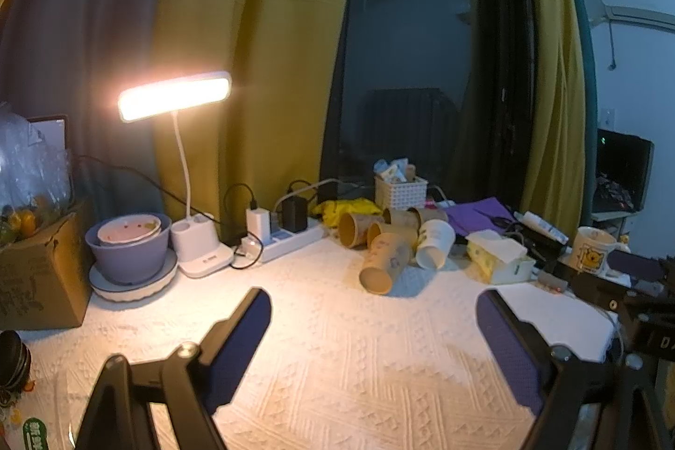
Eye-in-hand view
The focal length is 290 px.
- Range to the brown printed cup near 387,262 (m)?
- ~0.414 m
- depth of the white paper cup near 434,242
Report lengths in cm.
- ~48.4 cm
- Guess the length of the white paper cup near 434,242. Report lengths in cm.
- ~9.7 cm
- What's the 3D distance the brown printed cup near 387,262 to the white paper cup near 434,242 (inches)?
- ~4.4 in
